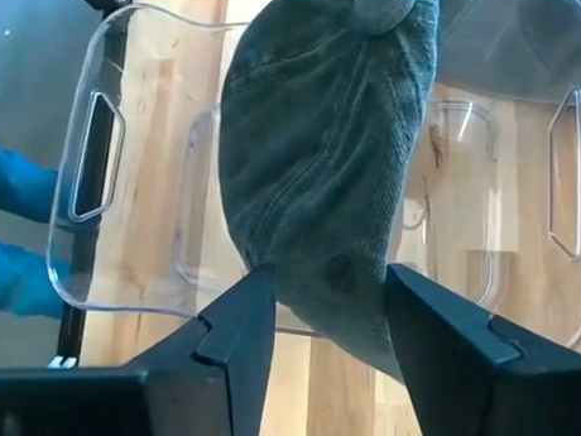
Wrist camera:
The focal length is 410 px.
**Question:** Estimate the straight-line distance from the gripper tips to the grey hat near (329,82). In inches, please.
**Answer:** ~2.2 inches

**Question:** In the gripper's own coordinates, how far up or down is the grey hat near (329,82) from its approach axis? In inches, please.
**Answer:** 1.9 inches up

